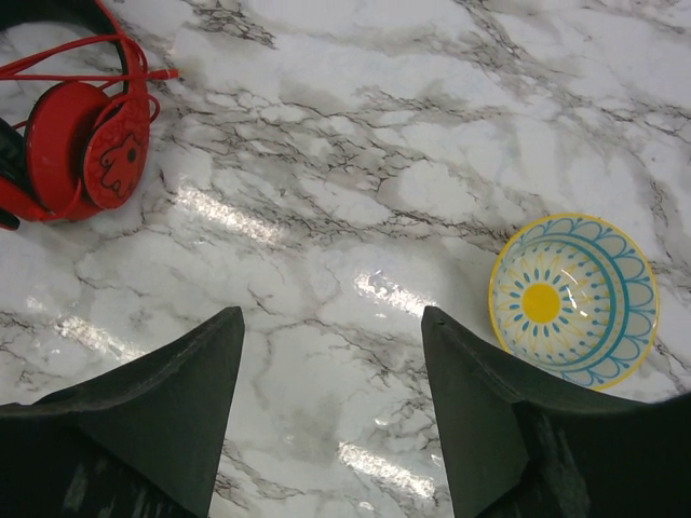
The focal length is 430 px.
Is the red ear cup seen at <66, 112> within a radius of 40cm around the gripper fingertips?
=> Yes.
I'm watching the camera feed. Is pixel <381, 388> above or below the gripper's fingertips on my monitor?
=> Pixel <381, 388> appears below the gripper's fingertips in the image.
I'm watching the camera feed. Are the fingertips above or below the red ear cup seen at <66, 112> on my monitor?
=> In the image, the fingertips are below the red ear cup seen at <66, 112>.
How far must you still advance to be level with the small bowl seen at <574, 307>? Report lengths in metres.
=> 0.10m in the pointing direction.
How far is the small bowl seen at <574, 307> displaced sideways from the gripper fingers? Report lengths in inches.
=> 7in right to line up with the small bowl seen at <574, 307>.
